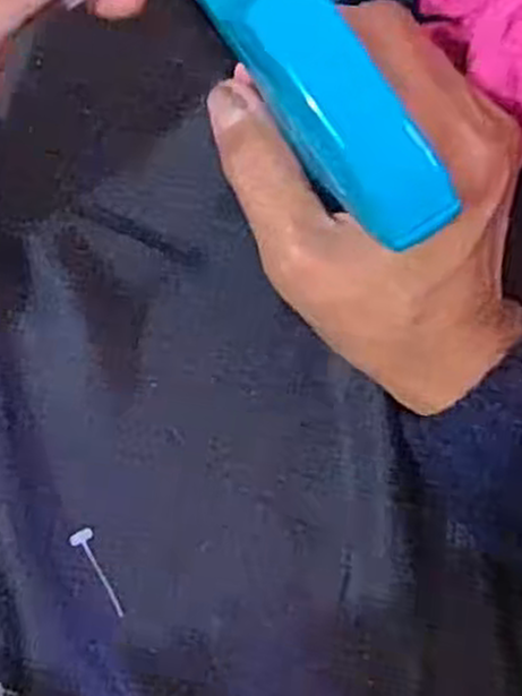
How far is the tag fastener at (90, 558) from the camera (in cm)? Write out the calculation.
Opposite edges: (82, 527), (119, 619)
Physical size ≈ 3.5 cm
Apparent size = √((119 - 82)² + (619 - 527)²) = 99 px
Focal length ≈ 900 px
Depth = focal length × physical size / apparent size = 900 × 3.5 / 99 = 31.8 cm
